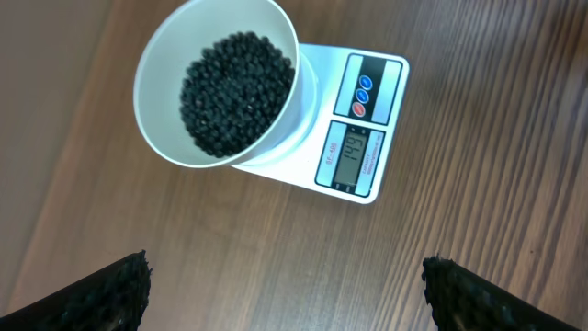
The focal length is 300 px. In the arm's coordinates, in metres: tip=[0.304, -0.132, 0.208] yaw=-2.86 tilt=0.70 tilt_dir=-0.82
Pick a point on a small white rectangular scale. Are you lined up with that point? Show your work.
Small white rectangular scale: at (329, 160)
Spot straight below the gripper: (371, 234)
Gap right in the image ≈ -0.036 m
Gap up in the image ≈ 0.071 m
Image right, in the arm's axes = (cos(yaw), sin(yaw)) = (cos(-2.86), sin(-2.86)) = (-0.961, -0.278)
Image up, in the arm's axes = (-sin(yaw), cos(yaw)) = (0.278, -0.961)
Move = gap right × image right + gap up × image up = -0.036 × (-0.961, -0.278) + 0.071 × (0.278, -0.961) = (0.054, -0.058) m
Goal = tip + move = (0.304, -0.132) + (0.054, -0.058) = (0.358, -0.190) m
Length of the move = √(0.054² + (-0.058)²) = 0.079 m
Lined up (within 0.02 m)? 0.079 ≥ 0.02, so no
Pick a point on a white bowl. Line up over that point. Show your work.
White bowl: at (203, 22)
Spot straight below the gripper: (371, 234)
Gap right in the image ≈ -0.143 m
Gap up in the image ≈ 0.203 m
Image right, in the arm's axes = (cos(yaw), sin(yaw)) = (cos(-2.86), sin(-2.86)) = (-0.961, -0.278)
Image up, in the arm's axes = (-sin(yaw), cos(yaw)) = (0.278, -0.961)
Move = gap right × image right + gap up × image up = -0.143 × (-0.961, -0.278) + 0.203 × (0.278, -0.961) = (0.194, -0.155) m
Goal = tip + move = (0.304, -0.132) + (0.194, -0.155) = (0.498, -0.287) m
Length of the move = √(0.194² + (-0.155)²) = 0.248 m
Lined up to begin with (within 0.02 m)? 0.248 ≥ 0.02, so no
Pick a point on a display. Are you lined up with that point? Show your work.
Display: at (354, 145)
Spot straight below the gripper: (371, 234)
Gap right in the image ≈ -0.012 m
Gap up in the image ≈ 0.085 m
Image right, in the arm's axes = (cos(yaw), sin(yaw)) = (cos(-2.86), sin(-2.86)) = (-0.961, -0.278)
Image up, in the arm's axes = (-sin(yaw), cos(yaw)) = (0.278, -0.961)
Move = gap right × image right + gap up × image up = -0.012 × (-0.961, -0.278) + 0.085 × (0.278, -0.961) = (0.035, -0.078) m
Goal = tip + move = (0.304, -0.132) + (0.035, -0.078) = (0.339, -0.210) m
Length of the move = √(0.035² + (-0.078)²) = 0.085 m
Lined up (within 0.02 m)? 0.085 ≥ 0.02, so no
